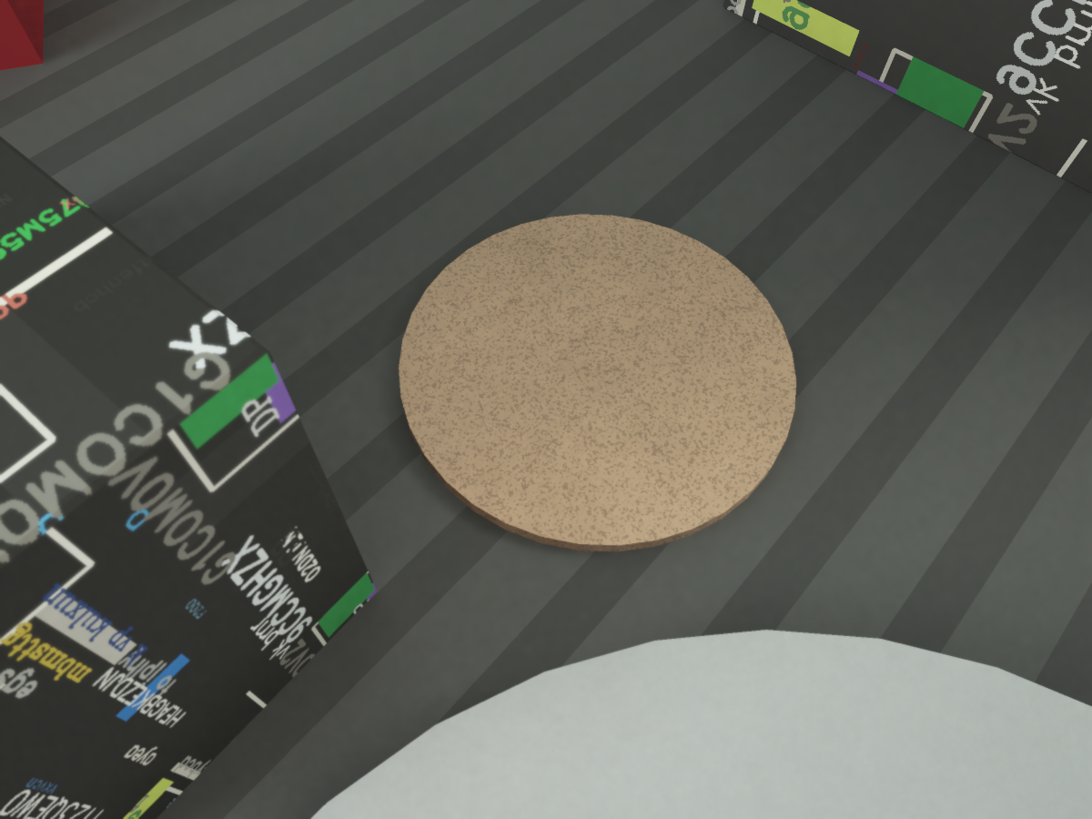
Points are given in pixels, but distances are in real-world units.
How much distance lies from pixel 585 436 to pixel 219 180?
14.2 cm

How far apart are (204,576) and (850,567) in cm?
14.2

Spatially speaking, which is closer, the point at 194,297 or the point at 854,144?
the point at 194,297

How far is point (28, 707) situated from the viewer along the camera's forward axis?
113 mm

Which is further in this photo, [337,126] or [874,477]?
[337,126]

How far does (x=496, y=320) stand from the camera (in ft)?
0.747

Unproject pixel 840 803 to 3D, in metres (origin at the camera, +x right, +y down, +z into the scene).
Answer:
(0.056, 0.075, 0.161)

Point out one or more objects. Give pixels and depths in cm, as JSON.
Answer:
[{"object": "coaster", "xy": [597, 382], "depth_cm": 21.8}]

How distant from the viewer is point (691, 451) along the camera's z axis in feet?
0.683

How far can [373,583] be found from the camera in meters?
0.187

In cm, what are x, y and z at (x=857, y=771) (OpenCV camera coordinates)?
(6.0, 6.9, 16.2)

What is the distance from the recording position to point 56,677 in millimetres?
114

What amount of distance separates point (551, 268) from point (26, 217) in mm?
139

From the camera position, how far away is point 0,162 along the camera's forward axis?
0.126 metres

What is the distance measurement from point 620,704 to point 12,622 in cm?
10.5

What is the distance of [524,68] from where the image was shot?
28.8 centimetres

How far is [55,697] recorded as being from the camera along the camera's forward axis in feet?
0.383
